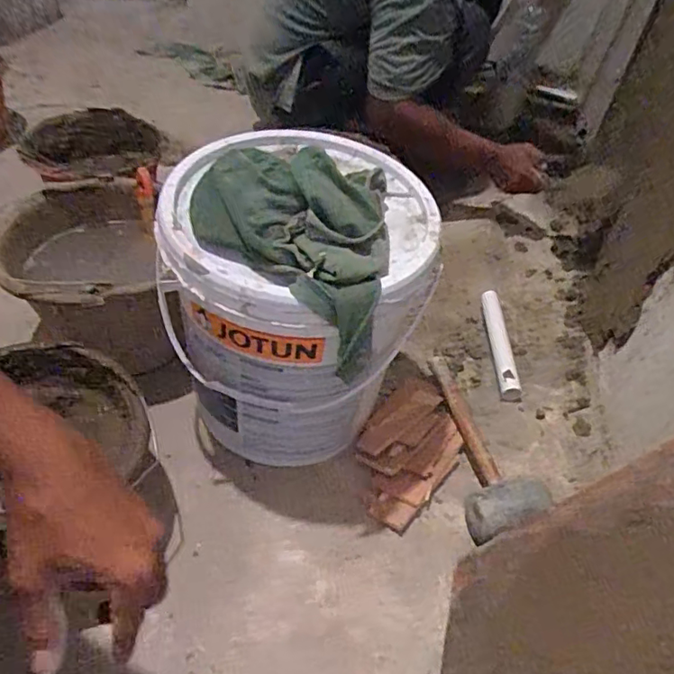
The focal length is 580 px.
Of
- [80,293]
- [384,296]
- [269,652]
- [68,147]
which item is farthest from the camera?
[68,147]

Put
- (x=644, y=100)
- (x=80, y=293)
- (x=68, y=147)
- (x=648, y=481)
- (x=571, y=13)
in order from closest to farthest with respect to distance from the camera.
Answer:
(x=648, y=481)
(x=80, y=293)
(x=644, y=100)
(x=68, y=147)
(x=571, y=13)

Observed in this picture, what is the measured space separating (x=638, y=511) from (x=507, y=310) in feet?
2.077

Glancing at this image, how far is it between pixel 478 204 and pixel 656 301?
606mm

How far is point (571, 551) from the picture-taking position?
0.539 metres

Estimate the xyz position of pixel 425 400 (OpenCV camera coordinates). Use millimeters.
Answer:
(134, 96, 877)

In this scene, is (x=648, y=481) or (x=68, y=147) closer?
(x=648, y=481)

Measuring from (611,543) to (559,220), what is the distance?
918 millimetres

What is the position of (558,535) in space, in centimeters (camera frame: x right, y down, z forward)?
(21.5, 19.4, 56.4)

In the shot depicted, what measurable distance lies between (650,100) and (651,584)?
1041 mm

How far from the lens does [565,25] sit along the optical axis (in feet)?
4.775

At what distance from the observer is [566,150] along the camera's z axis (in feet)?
5.154

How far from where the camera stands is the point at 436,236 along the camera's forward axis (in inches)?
24.81

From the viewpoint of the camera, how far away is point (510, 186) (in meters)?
1.305

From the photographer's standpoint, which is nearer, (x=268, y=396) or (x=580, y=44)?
(x=268, y=396)

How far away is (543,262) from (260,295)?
0.820 meters

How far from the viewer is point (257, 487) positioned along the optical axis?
0.776m

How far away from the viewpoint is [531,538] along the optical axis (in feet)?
1.981

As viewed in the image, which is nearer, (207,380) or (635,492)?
(635,492)

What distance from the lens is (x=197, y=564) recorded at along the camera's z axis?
2.304 ft

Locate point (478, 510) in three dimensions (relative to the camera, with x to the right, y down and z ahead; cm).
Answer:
(17.7, 21.7, 72.6)

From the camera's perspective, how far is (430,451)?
32.11 inches

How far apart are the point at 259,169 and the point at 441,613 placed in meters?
0.548
